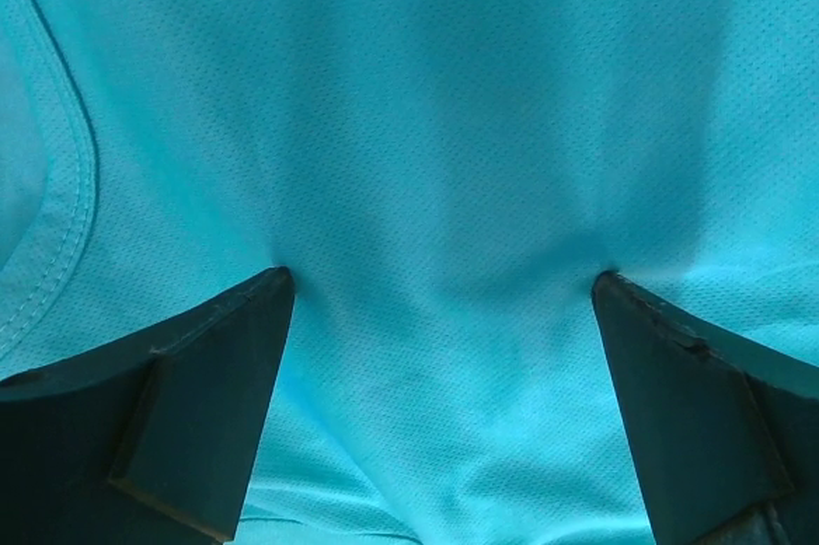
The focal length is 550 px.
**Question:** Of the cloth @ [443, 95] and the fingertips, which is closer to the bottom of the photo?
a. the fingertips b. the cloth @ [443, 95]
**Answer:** a. the fingertips

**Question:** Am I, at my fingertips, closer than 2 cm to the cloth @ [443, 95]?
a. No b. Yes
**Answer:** a. No

